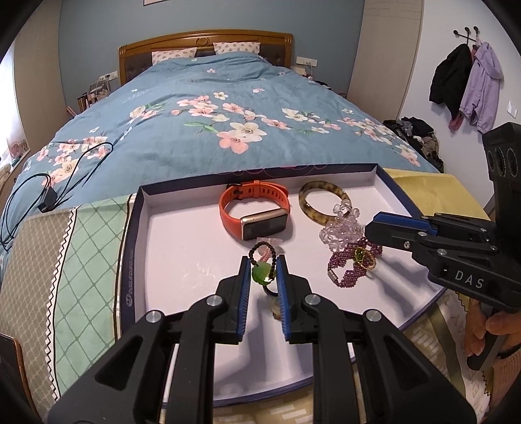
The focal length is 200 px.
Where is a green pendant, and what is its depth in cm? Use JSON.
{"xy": [261, 270], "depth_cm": 12.4}
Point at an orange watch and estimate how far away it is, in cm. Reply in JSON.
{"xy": [263, 224], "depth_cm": 16.8}
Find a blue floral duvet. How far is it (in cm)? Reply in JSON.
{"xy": [227, 112], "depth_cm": 54.2}
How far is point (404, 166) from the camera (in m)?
0.504
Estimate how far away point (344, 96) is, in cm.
218.9
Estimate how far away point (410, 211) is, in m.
0.202
